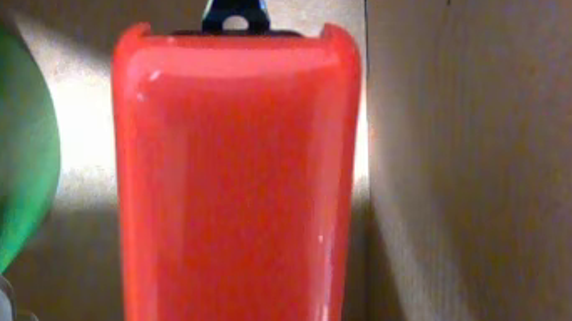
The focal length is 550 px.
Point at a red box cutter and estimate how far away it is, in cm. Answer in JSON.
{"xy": [234, 99], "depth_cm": 4.9}
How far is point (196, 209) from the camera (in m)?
0.052
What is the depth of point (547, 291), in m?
0.062
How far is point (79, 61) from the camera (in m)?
0.140
